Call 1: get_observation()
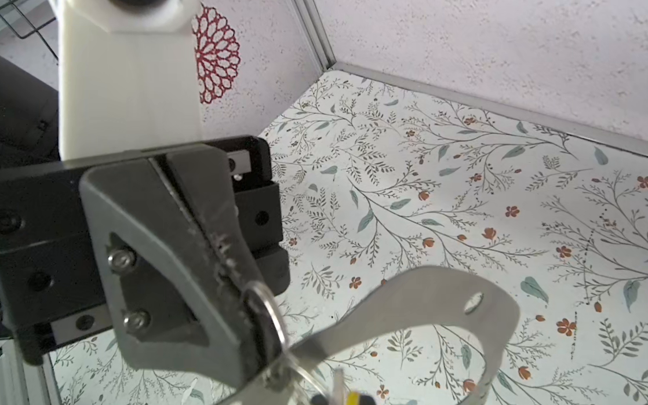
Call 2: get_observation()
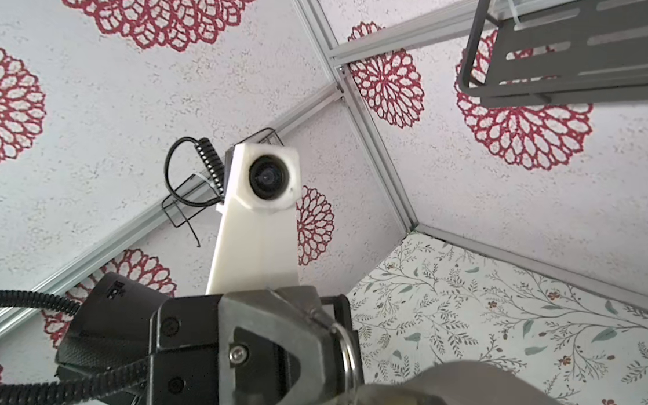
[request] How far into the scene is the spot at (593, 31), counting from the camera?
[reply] 349mm
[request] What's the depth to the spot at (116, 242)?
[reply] 690mm
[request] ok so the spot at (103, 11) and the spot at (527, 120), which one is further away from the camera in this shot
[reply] the spot at (103, 11)
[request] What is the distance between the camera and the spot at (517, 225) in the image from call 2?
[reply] 683mm
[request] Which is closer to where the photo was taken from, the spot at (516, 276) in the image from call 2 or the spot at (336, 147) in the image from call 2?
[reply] the spot at (516, 276) in the image from call 2
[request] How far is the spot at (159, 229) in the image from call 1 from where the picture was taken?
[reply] 108mm
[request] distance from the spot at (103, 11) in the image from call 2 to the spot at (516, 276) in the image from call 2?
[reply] 806mm
